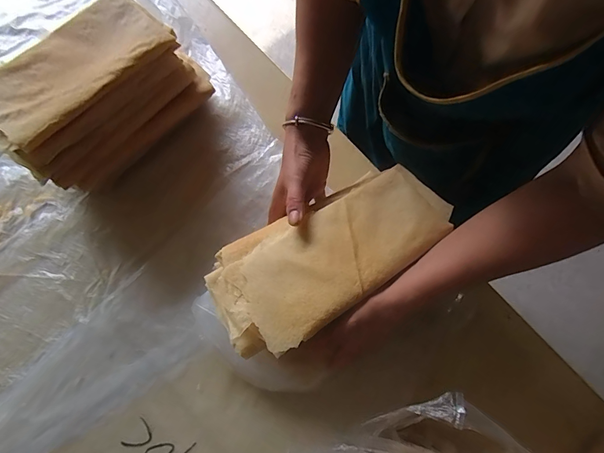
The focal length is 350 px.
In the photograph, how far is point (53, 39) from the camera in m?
0.525

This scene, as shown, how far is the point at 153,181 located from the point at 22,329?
0.304 m

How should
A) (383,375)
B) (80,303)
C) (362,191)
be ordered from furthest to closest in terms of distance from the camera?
(80,303), (383,375), (362,191)

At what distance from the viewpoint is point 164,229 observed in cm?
60.3

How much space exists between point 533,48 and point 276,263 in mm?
299

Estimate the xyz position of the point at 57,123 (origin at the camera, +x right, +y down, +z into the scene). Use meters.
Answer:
(-0.307, -0.126, 0.484)

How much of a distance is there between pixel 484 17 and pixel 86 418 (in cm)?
66.1

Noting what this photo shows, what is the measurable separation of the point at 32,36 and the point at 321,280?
79.1 centimetres

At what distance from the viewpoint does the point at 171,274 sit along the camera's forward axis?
57.9 centimetres

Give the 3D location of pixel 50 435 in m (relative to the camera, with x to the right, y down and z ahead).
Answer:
(-0.357, 0.301, 0.503)

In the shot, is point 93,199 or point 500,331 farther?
point 93,199

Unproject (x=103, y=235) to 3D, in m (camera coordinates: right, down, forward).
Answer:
(-0.322, 0.019, 0.600)

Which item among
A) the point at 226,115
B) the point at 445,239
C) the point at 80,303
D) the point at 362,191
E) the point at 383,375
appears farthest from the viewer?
the point at 226,115

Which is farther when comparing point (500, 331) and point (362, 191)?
point (500, 331)

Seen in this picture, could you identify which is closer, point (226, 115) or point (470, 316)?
point (470, 316)

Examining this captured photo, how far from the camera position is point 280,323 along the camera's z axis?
0.377 m

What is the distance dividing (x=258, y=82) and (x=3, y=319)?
59.8cm

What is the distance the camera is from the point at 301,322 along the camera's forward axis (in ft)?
1.225

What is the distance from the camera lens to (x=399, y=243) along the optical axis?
0.395 m

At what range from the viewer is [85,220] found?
0.608 metres

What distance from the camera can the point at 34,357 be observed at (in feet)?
1.783

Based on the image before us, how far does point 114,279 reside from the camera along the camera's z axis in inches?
22.73

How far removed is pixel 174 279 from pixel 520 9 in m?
0.538
